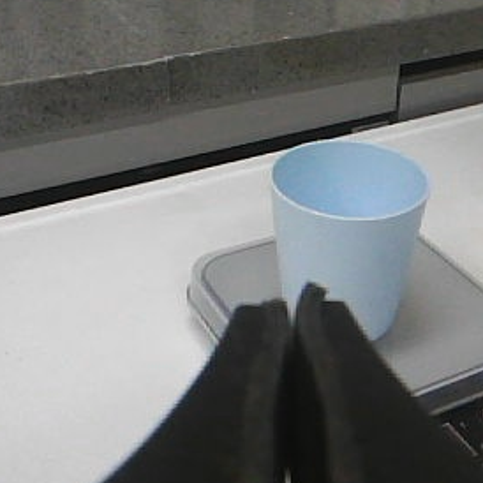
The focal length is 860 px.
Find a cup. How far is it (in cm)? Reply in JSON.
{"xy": [348, 198], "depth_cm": 44.9}
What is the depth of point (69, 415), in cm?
43.1
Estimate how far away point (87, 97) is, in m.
0.576
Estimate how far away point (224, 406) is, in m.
0.090
